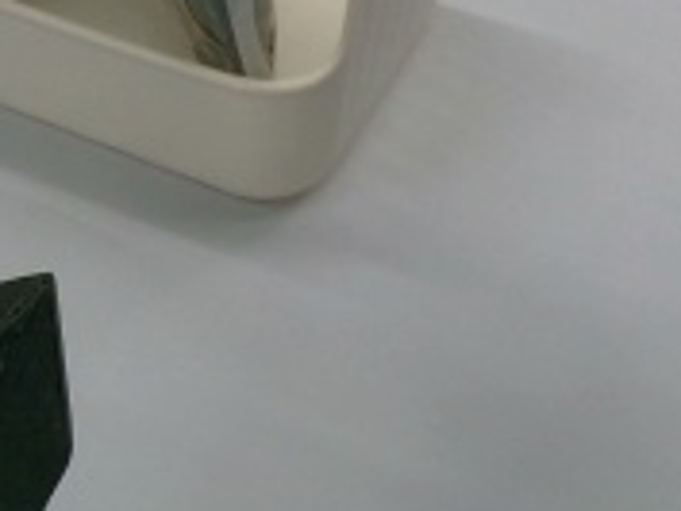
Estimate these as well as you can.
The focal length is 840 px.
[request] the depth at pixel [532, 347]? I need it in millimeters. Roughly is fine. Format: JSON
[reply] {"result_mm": 213}
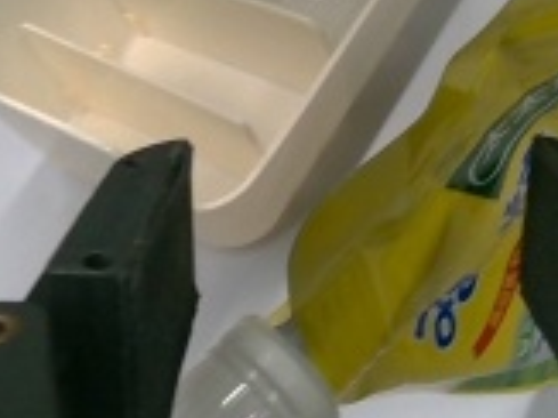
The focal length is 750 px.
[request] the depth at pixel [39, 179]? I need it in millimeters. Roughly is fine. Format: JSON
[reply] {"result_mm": 351}
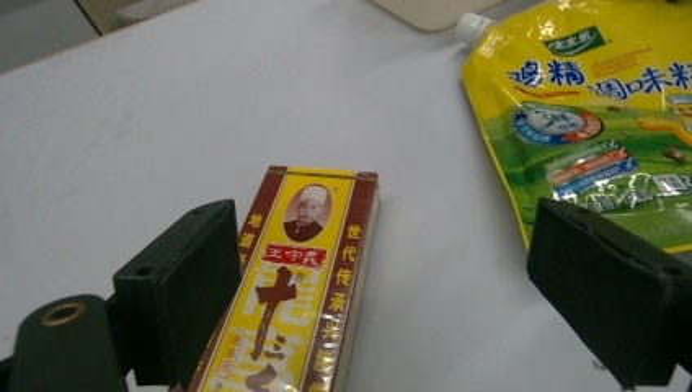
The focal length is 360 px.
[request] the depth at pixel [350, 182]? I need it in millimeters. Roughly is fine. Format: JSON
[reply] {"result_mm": 175}
